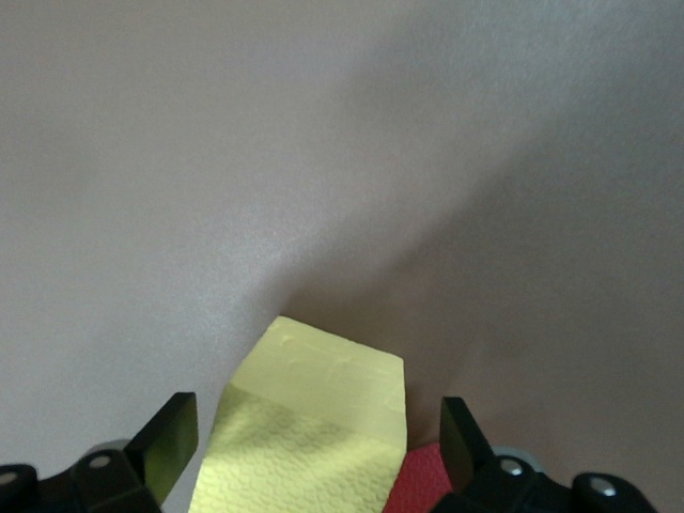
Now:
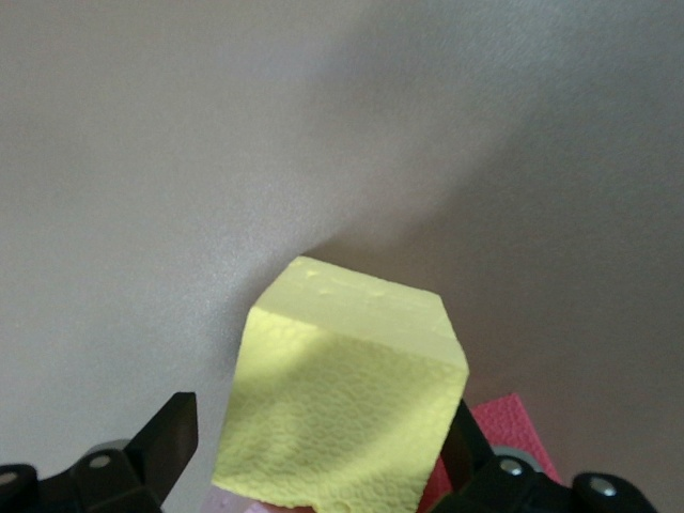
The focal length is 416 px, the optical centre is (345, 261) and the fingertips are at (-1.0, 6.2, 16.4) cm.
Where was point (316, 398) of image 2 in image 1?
[276, 462]
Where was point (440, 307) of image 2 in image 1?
[400, 373]
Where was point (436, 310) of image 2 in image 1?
[395, 378]
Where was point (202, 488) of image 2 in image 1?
out of view
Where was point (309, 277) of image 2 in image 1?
[283, 343]
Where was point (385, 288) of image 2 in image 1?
[352, 352]
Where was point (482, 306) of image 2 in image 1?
[441, 368]
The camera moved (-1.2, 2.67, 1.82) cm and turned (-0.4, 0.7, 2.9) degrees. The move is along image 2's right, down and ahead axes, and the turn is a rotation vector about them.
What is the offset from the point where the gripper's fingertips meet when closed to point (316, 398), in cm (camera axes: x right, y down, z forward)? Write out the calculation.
Match in image 1: (276, 462)
Lens distortion: small
Corrected for the turn = (276, 462) rotated by (0.4, -0.7, -2.9) degrees = (281, 462)
Disparity in y = 462 − 398 = 64 px
Pixels from centre = 462 − 261 = 201 px
Depth = (focal length × move down − pixels from centre × move ahead) ÷ disparity = (416 × 2.67 − 201 × 1.82) ÷ 64 = (1110.72 − 365.82) ÷ 64 = 744.9 ÷ 64 = 11.6 cm
Right of the camera = (x − centre x) × depth ÷ focal length = (316 − 345) × 11.6 ÷ 416 = -0.8 cm
Down from the camera = (y − centre y) × depth ÷ focal length = (398 − 261) × 11.6 ÷ 416 = 3.8 cm
From the fingertips = (right, down, depth) − fingertips = (-0.8, 3.8, 11.6) − (-1.0, 6.2, 16.4) = (0.2, -2.4, -4.8) cm
Between the fingers? no
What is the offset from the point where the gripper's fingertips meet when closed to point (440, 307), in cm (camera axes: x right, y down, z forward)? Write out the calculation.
Match in image 1: (400, 373)
Lens distortion: small
Corrected for the turn = (400, 373) rotated by (0.4, -0.7, -2.9) degrees = (400, 367)
Disparity in y = 367 − 307 = 60 px
Pixels from centre = 367 − 261 = 106 px
Depth = (focal length × move down − pixels from centre × move ahead) ÷ disparity = (416 × 2.67 − 106 × 1.82) ÷ 60 = (1110.72 − 192.92) ÷ 60 = 917.8 ÷ 60 = 15.3 cm
Right of the camera = (x − centre x) × depth ÷ focal length = (440 − 345) × 15.3 ÷ 416 = 3.5 cm
Down from the camera = (y − centre y) × depth ÷ focal length = (307 − 261) × 15.3 ÷ 416 = 1.7 cm
From the fingertips = (right, down, depth) − fingertips = (3.5, 1.7, 15.3) − (-1.0, 6.2, 16.4) = (4.5, -4.5, -1.1) cm
Between the fingers? no
